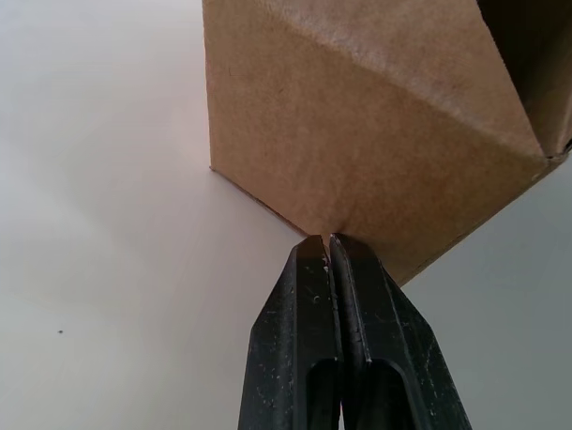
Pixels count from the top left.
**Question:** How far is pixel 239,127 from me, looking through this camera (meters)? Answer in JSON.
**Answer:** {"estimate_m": 0.092}

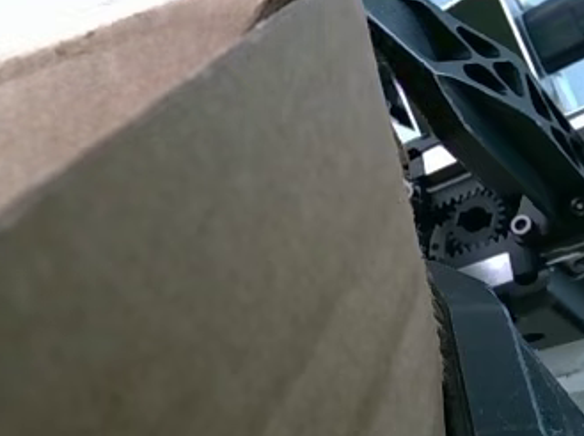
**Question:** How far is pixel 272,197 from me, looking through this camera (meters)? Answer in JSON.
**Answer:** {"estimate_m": 0.054}

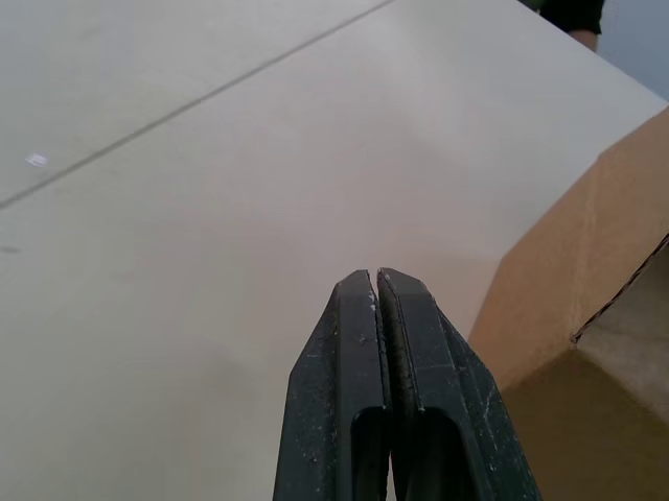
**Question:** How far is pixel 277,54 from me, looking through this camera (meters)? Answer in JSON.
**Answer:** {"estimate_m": 0.246}

